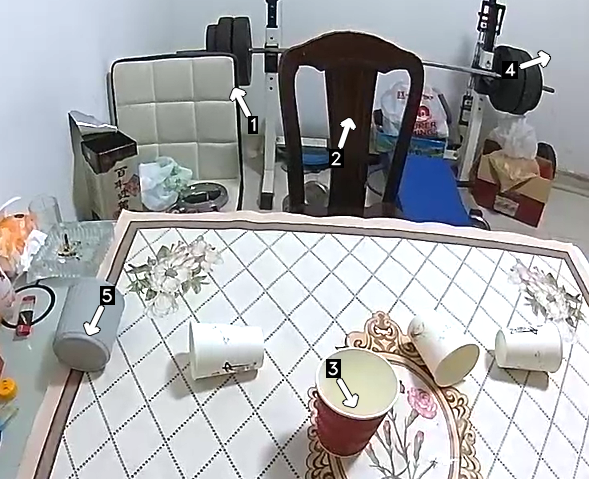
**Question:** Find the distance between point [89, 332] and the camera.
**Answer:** 1.9ft

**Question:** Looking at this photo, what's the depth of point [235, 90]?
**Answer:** 5.1ft

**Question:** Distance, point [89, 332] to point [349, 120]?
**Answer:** 3.6ft

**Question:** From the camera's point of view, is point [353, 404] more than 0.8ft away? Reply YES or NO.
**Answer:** YES

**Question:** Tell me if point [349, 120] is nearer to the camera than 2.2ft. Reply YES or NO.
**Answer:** NO

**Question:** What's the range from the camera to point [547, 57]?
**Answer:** 7.7ft

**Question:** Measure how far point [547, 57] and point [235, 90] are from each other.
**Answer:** 6.2ft

